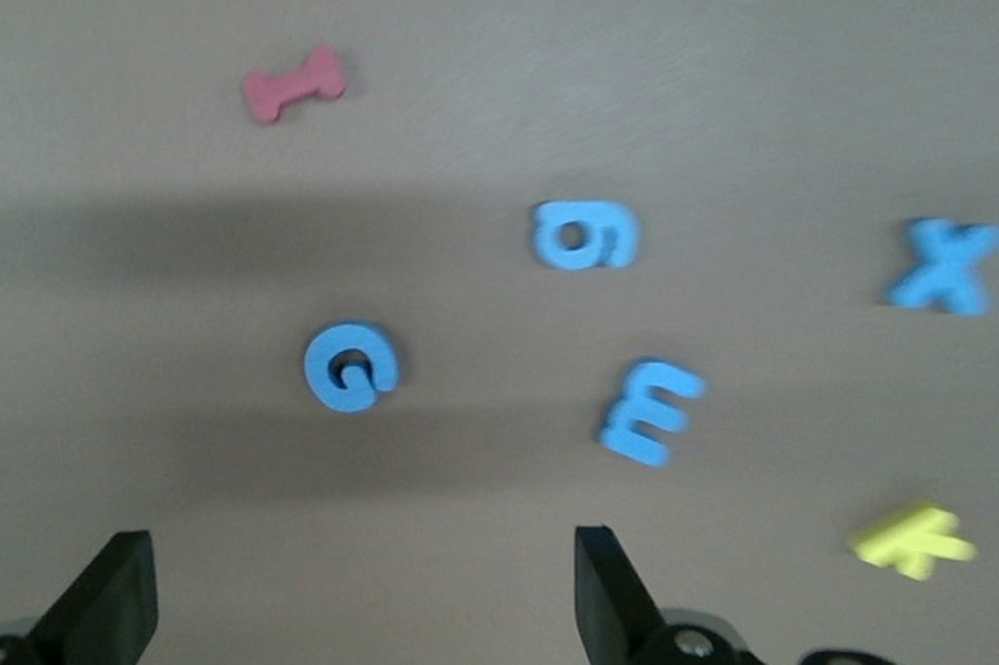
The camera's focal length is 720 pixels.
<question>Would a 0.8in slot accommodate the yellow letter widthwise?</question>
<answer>No.</answer>
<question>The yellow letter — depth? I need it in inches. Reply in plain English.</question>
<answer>The depth is 10.1in.</answer>
